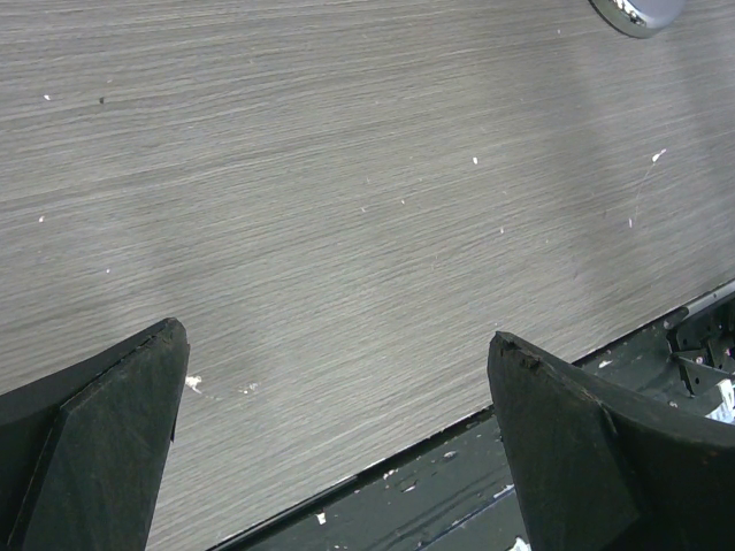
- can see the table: YES
